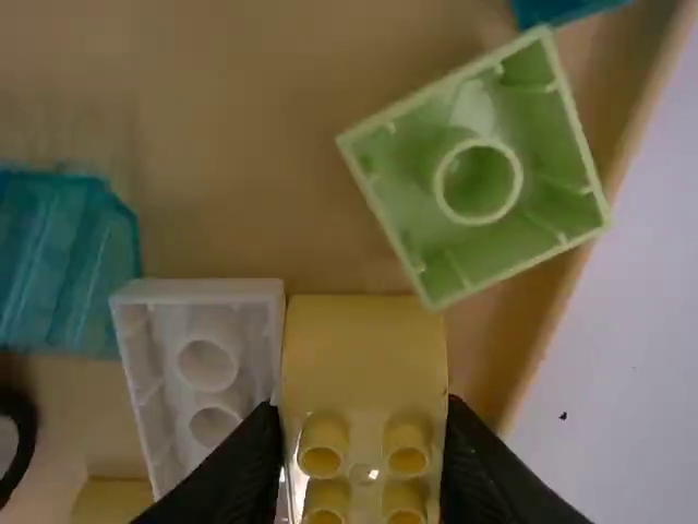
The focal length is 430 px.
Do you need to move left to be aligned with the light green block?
Nope

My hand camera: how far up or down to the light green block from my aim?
Measured in the wrist cam image, the light green block's vertical distance from the end effector's aim line is 2.2 inches up.

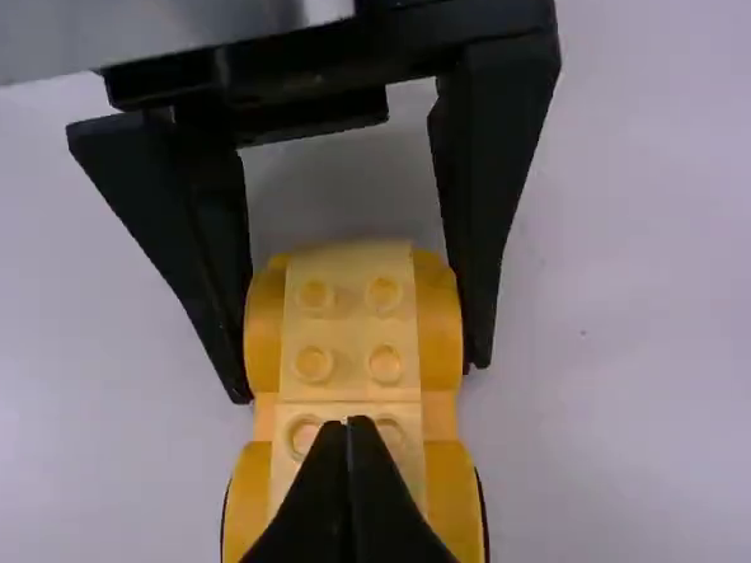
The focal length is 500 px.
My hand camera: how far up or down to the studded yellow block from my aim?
Measured in the wrist cam image, the studded yellow block's vertical distance from the end effector's aim line is 0.3 inches up.

